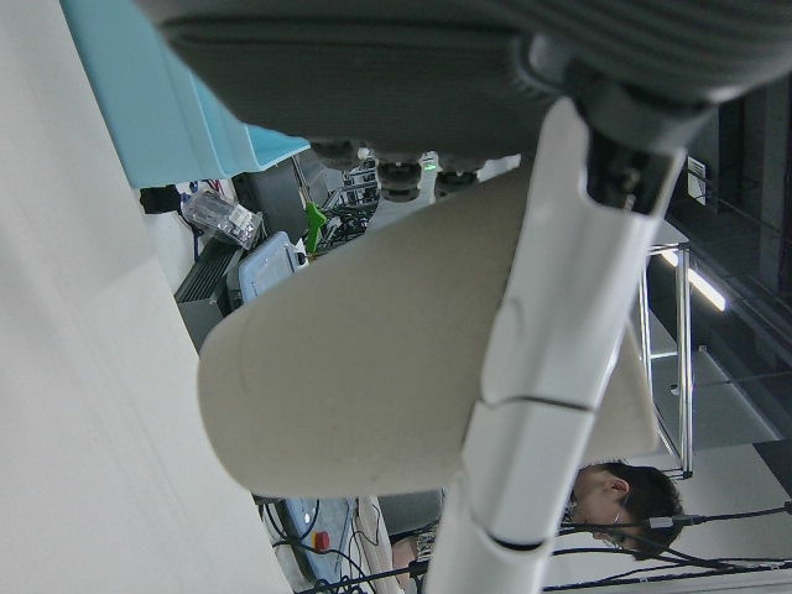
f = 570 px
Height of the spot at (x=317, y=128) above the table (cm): 27
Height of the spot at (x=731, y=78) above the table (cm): 33
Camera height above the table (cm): 30
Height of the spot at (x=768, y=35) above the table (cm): 33
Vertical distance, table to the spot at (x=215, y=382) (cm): 23
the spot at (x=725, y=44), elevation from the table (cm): 32
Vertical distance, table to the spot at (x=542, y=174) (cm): 31
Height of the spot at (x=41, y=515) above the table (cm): 0
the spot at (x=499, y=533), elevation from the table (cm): 29
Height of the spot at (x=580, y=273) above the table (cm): 31
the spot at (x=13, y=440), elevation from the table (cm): 0
